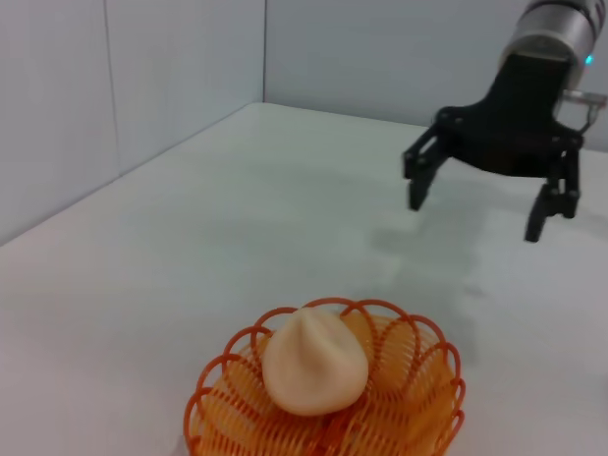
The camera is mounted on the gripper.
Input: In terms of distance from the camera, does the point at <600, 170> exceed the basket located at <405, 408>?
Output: yep
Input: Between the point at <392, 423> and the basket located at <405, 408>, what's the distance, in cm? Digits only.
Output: 1.3
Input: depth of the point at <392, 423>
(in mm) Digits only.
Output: 341
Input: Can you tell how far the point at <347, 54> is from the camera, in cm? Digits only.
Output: 90.2
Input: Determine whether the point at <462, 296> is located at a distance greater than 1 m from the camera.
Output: nope
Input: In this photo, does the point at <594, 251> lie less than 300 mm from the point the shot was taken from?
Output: nope
